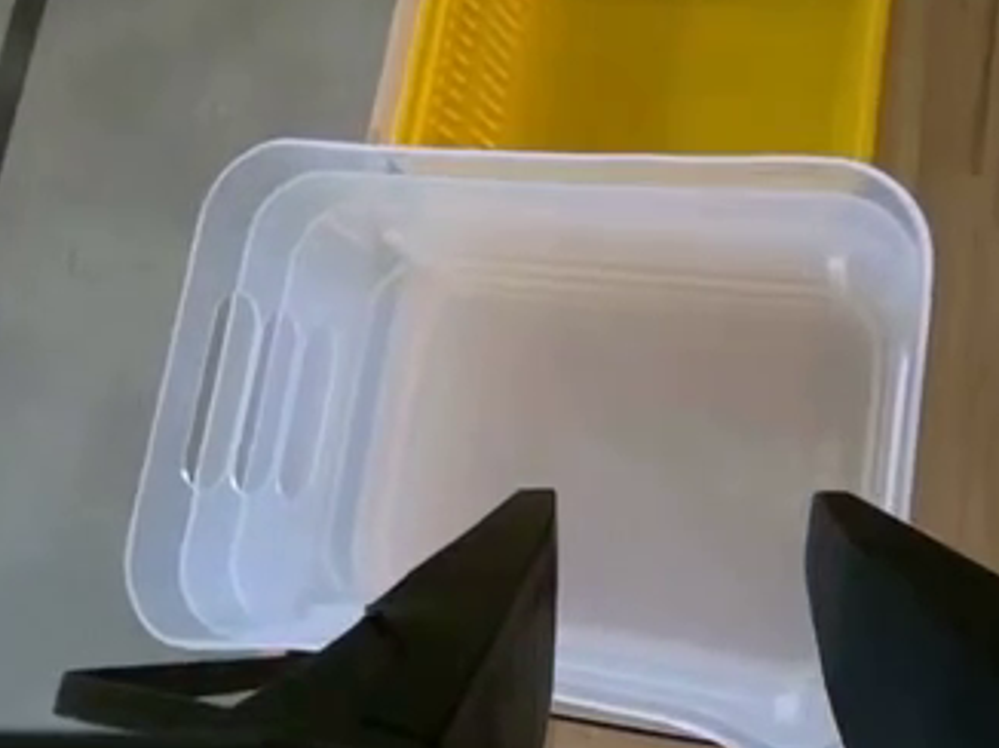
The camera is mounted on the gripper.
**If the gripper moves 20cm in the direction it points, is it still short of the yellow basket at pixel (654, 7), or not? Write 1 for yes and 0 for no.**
1

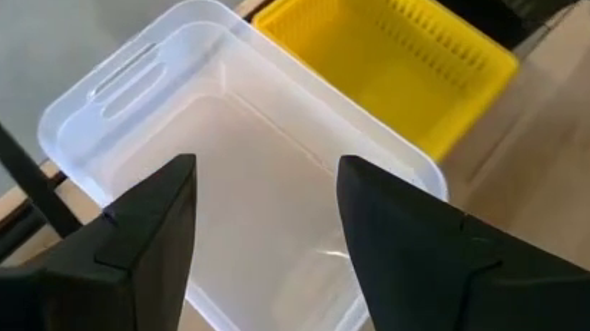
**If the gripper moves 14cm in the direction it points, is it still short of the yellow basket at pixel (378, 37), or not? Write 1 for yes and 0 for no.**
1

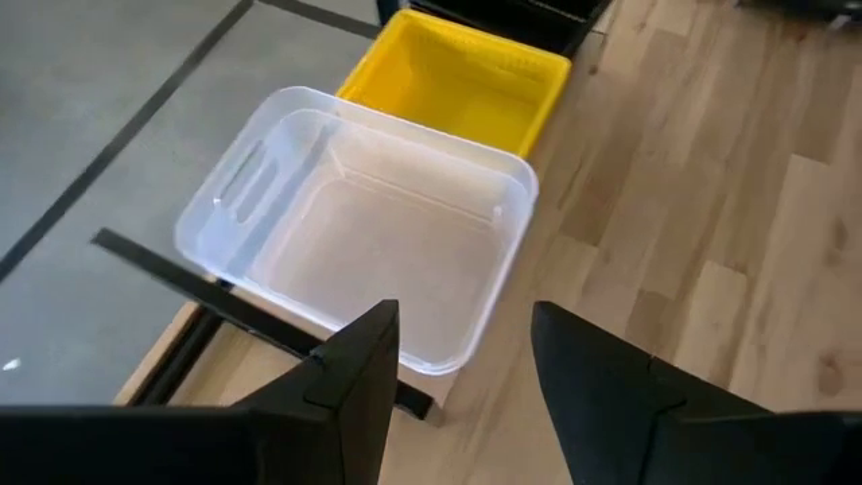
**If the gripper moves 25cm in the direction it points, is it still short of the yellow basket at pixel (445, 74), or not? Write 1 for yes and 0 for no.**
1

